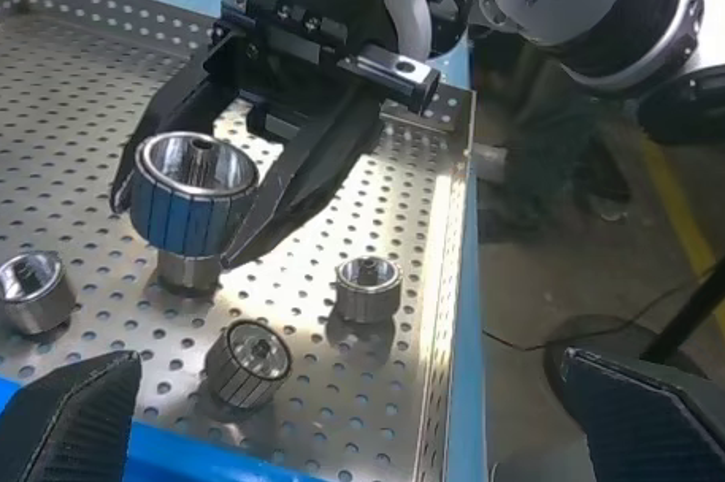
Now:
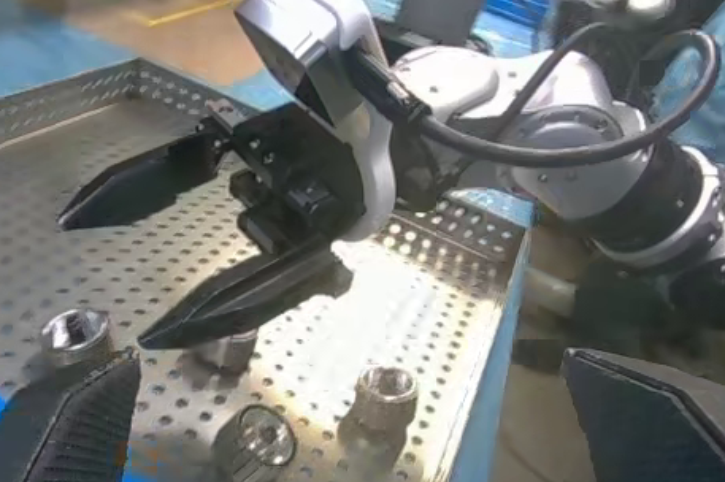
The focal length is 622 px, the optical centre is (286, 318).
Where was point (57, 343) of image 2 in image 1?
[10, 294]
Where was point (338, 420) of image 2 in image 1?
[324, 321]
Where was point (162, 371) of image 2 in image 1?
[131, 304]
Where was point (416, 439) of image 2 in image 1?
[405, 326]
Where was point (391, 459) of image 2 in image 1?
[384, 350]
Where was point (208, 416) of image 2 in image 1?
[190, 342]
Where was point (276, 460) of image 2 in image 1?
[273, 374]
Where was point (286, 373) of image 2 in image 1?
[260, 282]
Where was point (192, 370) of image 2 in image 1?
[162, 297]
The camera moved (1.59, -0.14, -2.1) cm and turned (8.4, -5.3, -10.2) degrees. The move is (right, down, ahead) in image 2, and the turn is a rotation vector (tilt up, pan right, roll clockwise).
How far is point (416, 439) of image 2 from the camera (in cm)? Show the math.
Same point in image 1: (405, 326)
Lens distortion: small
With the camera's turn undone = (405, 326) rotated by (-8.4, 5.3, 10.2) degrees = (456, 446)
Disparity in x = 456 - 416 = 40 px
Pixels from centre = 456 - 286 = 170 px
Depth = (focal length * move right - pixels from centre * move ahead) / disparity = (622 * 1.59 - 170 * (-2.1)) / 40 = (988.98 - (-357)) / 40 = 1345.98 / 40 = 33.6 cm
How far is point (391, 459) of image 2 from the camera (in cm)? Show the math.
Same point in image 1: (384, 350)
Lens distortion: small
With the camera's turn undone = (384, 350) rotated by (-8.4, 5.3, 10.2) degrees = (431, 467)
Disparity in x = 431 - 391 = 40 px
Pixels from centre = 431 - 286 = 145 px
Depth = (focal length * move right - pixels from centre * move ahead) / disparity = (622 * 1.59 - 145 * (-2.1)) / 40 = (988.98 - (-304.5)) / 40 = 1293.48 / 40 = 32.3 cm
